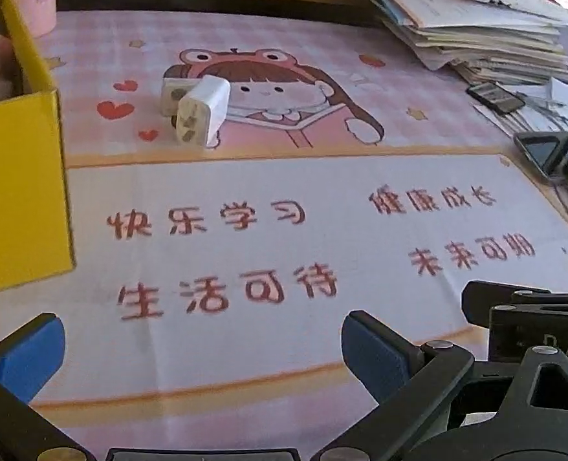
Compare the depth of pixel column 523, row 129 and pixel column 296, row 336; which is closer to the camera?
Pixel column 296, row 336.
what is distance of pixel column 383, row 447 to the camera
7 cm.
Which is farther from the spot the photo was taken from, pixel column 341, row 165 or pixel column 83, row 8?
Pixel column 83, row 8.
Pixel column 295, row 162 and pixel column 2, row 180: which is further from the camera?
Pixel column 295, row 162.
